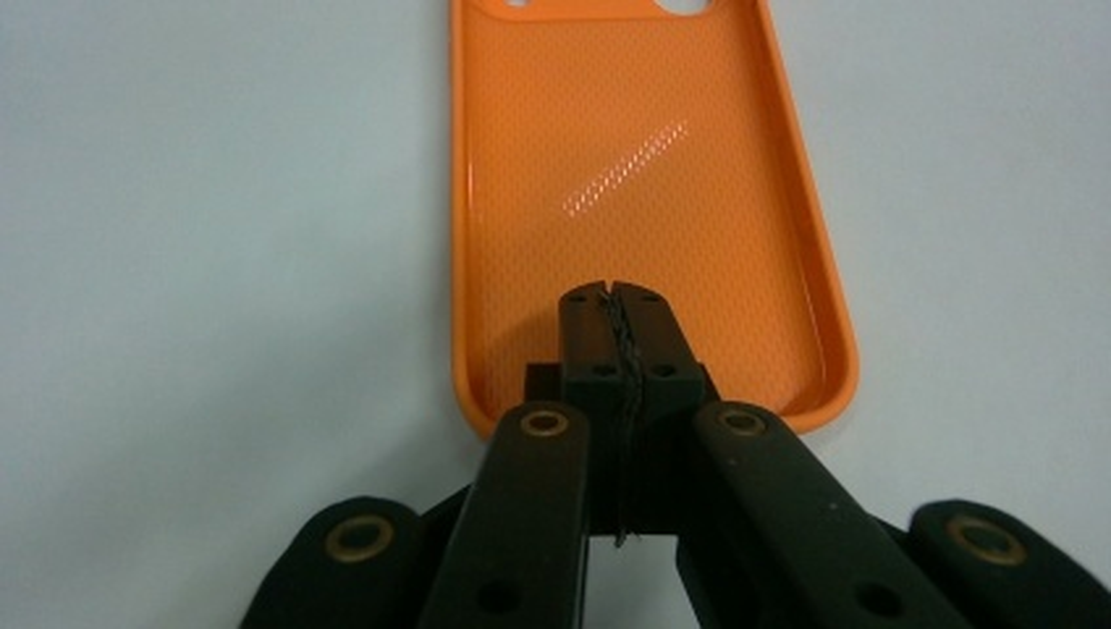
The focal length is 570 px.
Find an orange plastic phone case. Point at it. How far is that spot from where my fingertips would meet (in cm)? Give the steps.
Where the fingertips would meet: at (606, 325), depth ~ 11.2 cm
Orange plastic phone case: at (630, 171), depth ~ 12.1 cm
Ahead = object depth - fingertip depth = 12.1 - 11.2 = 0.9 cm
Right of the fingertips ~ 0.6 cm
Down from the fingertips ~ -3.3 cm
Straight-line distance = sqrt(ahead**2 + right**2 + down**2) = sqrt(0.9**2 + 0.6**2 + (-3.3)**2) = 3.5 cm
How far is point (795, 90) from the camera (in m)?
0.141
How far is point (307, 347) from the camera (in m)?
0.114
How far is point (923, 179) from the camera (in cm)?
13.2
